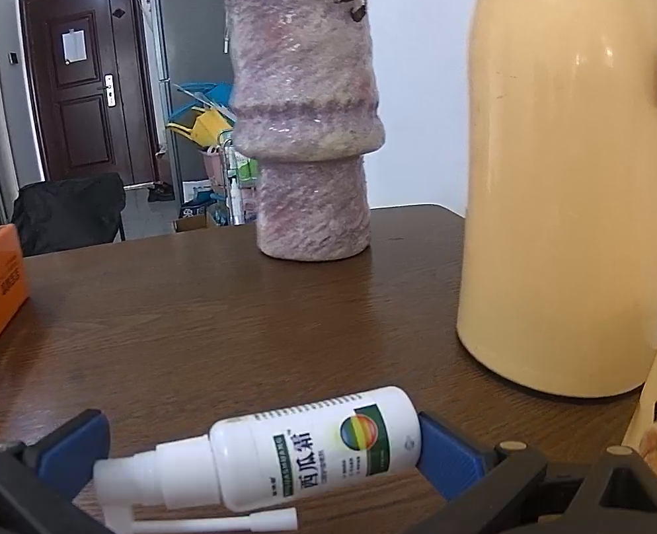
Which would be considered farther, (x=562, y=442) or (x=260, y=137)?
(x=260, y=137)

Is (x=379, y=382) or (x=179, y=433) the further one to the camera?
(x=379, y=382)

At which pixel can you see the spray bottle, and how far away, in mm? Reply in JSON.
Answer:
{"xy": [313, 451], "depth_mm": 119}

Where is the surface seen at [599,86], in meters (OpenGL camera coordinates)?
(0.126, 0.083, -0.190)

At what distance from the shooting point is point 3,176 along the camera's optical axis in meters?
3.318

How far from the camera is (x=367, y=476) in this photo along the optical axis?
12.4 cm

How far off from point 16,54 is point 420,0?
4.363m

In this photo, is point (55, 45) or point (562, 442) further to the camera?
point (55, 45)

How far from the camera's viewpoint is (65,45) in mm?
3749

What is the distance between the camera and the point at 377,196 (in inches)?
41.35

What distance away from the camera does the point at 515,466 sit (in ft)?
0.274

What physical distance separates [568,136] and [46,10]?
16.011 ft

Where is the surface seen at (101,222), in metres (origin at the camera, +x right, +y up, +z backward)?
(-0.737, 0.155, -1.487)

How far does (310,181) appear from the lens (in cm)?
41.1

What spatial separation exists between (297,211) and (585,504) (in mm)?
372

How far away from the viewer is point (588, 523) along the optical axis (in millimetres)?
59

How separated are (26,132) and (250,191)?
10.377ft

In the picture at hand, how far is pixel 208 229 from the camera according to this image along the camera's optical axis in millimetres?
542
